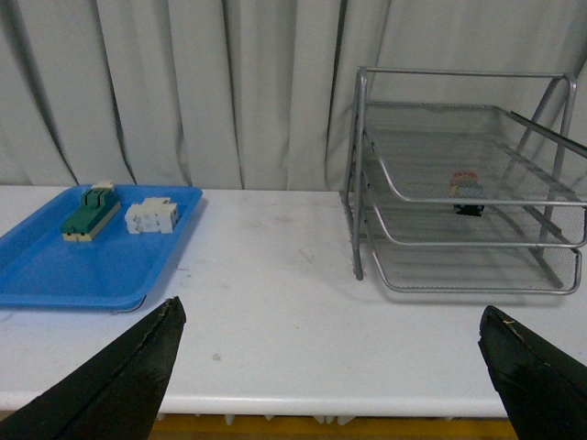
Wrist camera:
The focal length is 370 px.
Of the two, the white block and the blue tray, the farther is the white block.
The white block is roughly 3.3 inches across.
